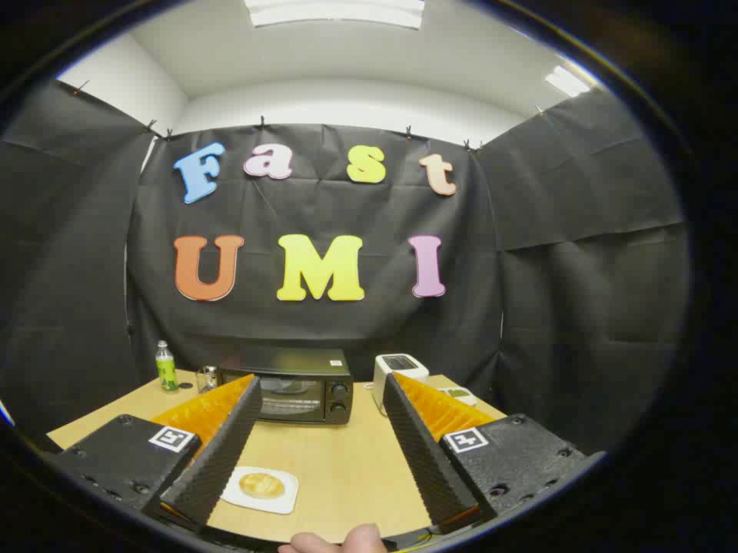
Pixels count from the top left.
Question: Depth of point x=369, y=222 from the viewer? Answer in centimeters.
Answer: The distance between the lens and point x=369, y=222 is 110.8 cm.

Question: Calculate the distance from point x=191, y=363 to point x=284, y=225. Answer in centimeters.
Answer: From point x=191, y=363 to point x=284, y=225 it is 79.5 cm.

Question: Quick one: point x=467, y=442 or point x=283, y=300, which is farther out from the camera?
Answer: Out of point x=283, y=300 and point x=467, y=442, the one further from the camera is point x=283, y=300.

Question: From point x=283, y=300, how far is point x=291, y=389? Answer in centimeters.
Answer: The actual distance between point x=283, y=300 and point x=291, y=389 is close to 49.5 cm.

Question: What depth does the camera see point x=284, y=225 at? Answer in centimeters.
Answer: In camera coordinates, point x=284, y=225 has a depth of 101.0 cm.

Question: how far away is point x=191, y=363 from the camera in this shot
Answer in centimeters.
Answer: From the look of it, point x=191, y=363 is 78.6 cm from the camera.

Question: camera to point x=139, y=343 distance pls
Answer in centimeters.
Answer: The picture puts point x=139, y=343 at a depth of 73.0 cm.

